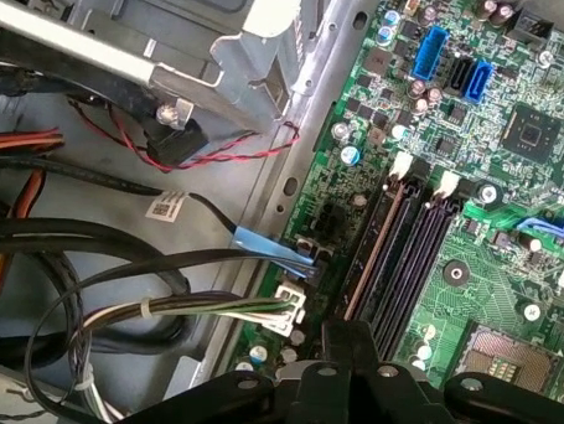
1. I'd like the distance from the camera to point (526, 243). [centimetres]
21.4 centimetres.
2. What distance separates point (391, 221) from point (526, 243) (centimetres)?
6.2 centimetres.
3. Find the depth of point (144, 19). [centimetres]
23.2 centimetres.
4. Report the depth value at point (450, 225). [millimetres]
214 millimetres.
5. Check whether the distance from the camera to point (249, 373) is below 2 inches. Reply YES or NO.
NO.
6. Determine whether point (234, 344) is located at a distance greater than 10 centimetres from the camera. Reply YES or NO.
YES.
